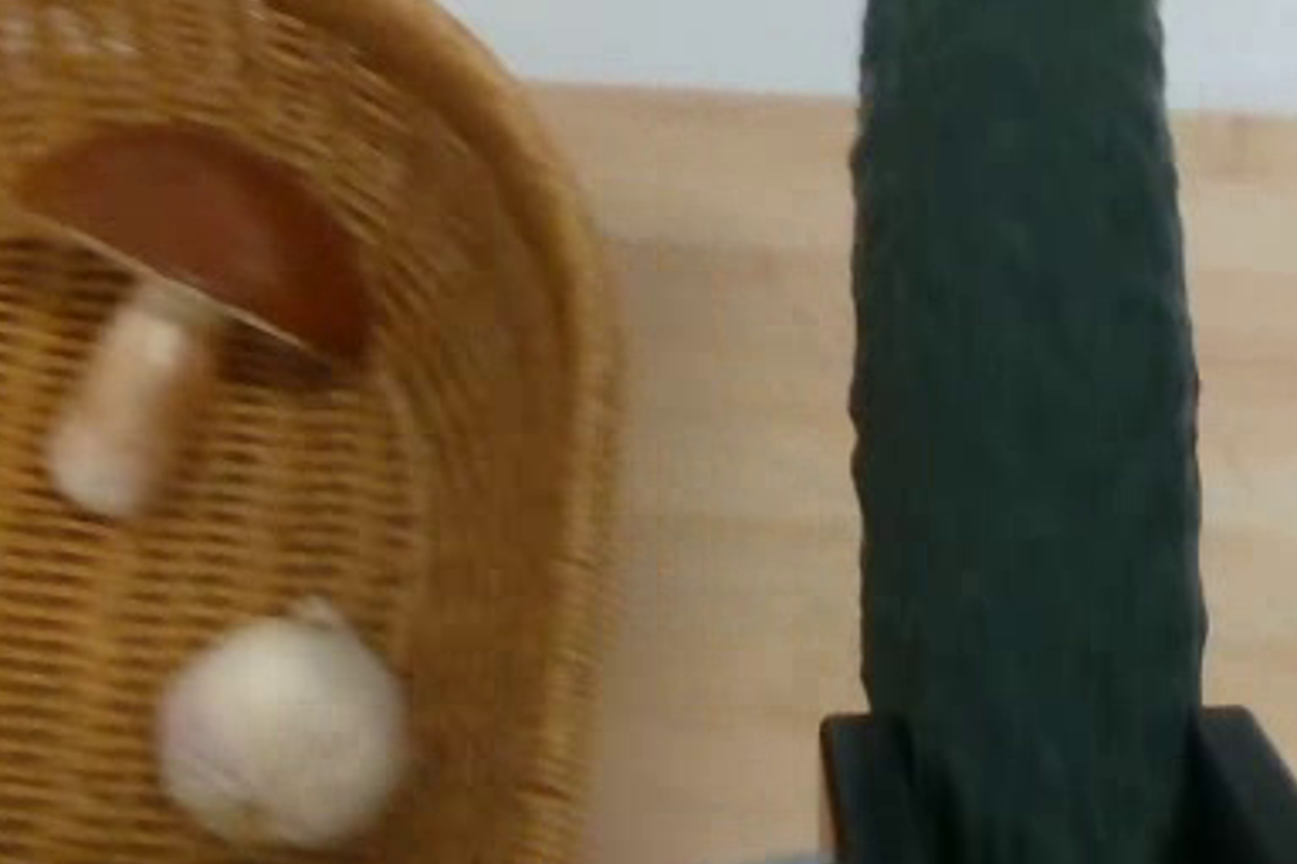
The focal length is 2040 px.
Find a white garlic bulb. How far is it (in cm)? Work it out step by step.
Pixel: (286, 723)
Edges: (200, 822), (370, 652)
Apparent size = √((370 − 200)² + (822 − 652)²) = 240 px
Actual size ≈ 4.7 cm
Distance = focal length × actual size ÷ apparent size = 2040 × 4.7 ÷ 240 = 40.0 cm
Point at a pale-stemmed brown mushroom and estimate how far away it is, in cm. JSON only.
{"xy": [225, 238], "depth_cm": 41.3}
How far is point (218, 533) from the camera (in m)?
0.46
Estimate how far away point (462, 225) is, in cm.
45.9
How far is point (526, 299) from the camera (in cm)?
43.5
